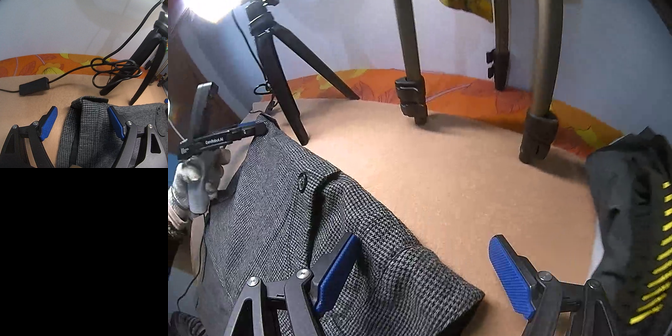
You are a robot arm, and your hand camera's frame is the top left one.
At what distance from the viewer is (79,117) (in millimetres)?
116

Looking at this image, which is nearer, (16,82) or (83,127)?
(83,127)

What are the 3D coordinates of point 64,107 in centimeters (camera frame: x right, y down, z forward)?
(-3.4, 4.2, 13.7)

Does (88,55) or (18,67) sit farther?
(88,55)

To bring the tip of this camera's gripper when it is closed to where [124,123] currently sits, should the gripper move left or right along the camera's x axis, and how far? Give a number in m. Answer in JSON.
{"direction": "right", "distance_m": 0.044}

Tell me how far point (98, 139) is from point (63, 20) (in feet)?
0.783

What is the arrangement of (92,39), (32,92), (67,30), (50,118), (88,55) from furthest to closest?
(88,55), (92,39), (67,30), (32,92), (50,118)

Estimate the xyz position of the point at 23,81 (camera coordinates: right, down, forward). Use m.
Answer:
(-0.136, -0.007, 0.145)

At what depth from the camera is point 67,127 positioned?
10.9cm

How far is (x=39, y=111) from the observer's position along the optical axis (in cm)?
12.1

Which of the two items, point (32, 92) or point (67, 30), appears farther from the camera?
point (67, 30)

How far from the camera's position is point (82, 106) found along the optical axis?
10.7cm

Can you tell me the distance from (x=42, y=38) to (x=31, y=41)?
35 millimetres

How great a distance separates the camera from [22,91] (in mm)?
121

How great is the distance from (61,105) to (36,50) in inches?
7.11

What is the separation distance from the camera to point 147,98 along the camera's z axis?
19.5 centimetres

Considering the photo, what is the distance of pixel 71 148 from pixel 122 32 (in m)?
0.290

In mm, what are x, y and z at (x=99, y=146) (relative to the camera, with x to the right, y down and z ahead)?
(21, 85, 85)

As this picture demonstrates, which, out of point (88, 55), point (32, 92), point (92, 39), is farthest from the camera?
point (88, 55)

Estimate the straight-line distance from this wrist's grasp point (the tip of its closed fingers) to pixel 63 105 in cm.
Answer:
3.7

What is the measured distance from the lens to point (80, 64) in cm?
20.7

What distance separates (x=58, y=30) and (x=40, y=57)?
92 mm

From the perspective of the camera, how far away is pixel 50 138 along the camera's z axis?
0.100m

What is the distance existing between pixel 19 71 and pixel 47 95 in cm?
11.2

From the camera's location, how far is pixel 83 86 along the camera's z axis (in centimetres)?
17.0

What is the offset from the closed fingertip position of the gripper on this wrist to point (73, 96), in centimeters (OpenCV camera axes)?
(-1.9, -1.4, 2.2)

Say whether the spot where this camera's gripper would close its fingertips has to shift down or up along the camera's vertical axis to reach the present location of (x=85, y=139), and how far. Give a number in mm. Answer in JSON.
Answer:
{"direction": "down", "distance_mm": 38}
